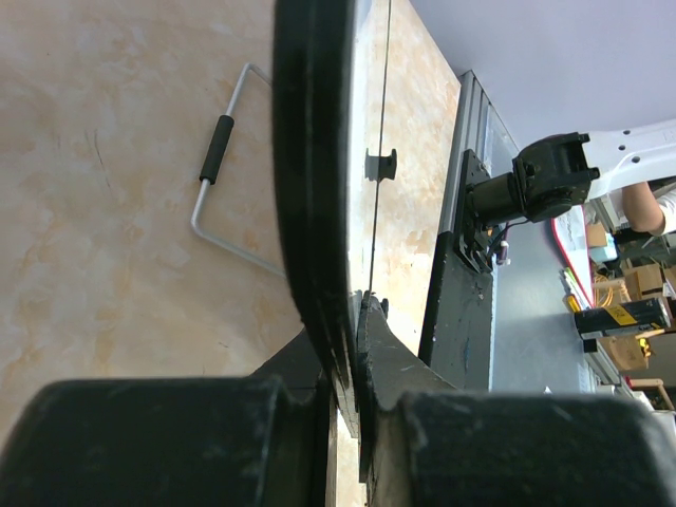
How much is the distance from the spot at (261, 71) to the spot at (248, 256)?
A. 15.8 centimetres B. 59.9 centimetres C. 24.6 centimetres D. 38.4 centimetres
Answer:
A
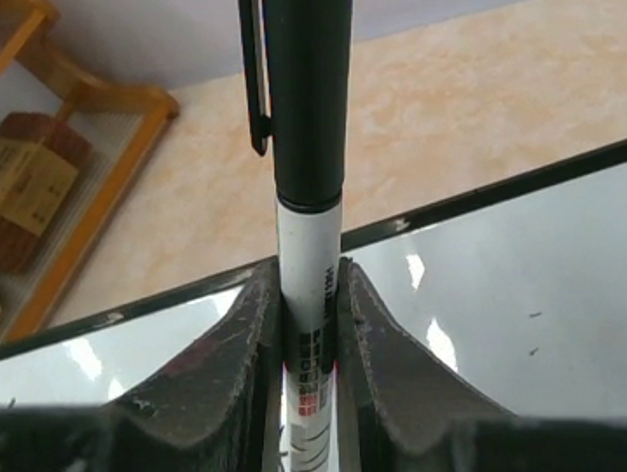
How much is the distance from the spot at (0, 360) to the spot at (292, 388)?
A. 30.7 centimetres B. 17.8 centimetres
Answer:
B
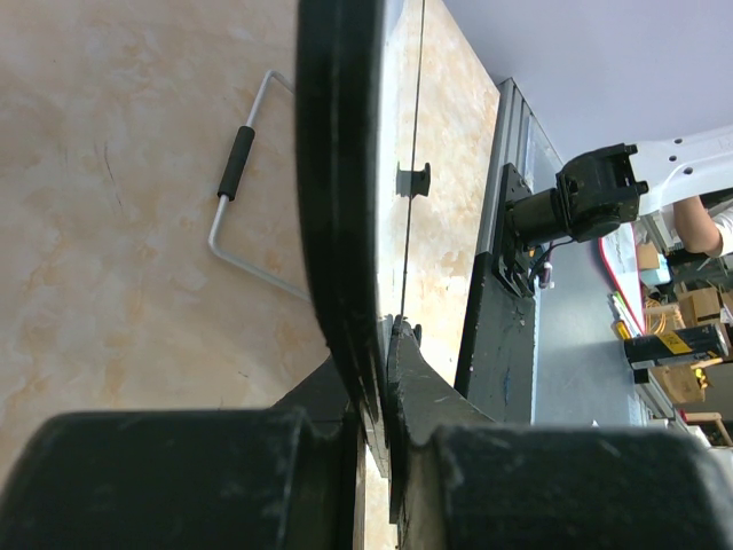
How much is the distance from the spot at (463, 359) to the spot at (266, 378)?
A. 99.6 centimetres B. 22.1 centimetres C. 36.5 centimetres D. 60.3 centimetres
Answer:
B
